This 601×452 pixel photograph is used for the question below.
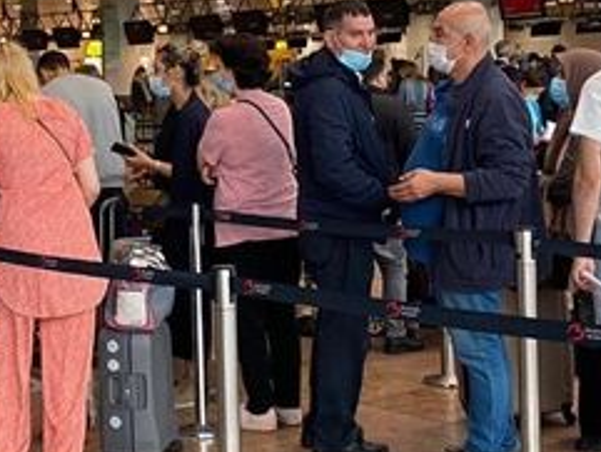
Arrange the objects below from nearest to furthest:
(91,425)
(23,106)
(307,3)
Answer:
(23,106), (91,425), (307,3)

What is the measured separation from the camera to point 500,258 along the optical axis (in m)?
5.60

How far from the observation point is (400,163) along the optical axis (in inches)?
343

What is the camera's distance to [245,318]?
6648 mm

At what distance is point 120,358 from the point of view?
5.83 metres

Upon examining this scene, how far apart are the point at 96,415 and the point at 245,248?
967mm

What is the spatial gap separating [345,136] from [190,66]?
1.97m

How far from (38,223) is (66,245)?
0.13 meters

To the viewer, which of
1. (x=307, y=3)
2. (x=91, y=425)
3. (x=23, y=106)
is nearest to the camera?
(x=23, y=106)

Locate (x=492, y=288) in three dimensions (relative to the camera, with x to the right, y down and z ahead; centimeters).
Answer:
(69, 23, 561)

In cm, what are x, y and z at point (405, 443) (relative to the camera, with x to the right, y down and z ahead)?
(43, 91, 642)

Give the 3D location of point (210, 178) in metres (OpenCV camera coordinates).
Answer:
(-0.40, -0.21, 6.60)

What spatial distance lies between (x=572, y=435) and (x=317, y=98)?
1.89m

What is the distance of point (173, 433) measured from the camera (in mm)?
6015

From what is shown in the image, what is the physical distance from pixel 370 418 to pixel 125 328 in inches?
59.2

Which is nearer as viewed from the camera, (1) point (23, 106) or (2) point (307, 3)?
(1) point (23, 106)

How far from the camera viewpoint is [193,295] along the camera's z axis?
6650 mm

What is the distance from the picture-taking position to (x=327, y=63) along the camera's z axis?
19.7ft

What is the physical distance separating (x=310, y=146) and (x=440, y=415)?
162cm

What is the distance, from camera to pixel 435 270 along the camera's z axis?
5.68m

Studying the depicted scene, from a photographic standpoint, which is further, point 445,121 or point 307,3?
point 307,3

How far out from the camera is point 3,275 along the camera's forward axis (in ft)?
18.1

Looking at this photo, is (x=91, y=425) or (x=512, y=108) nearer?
(x=512, y=108)
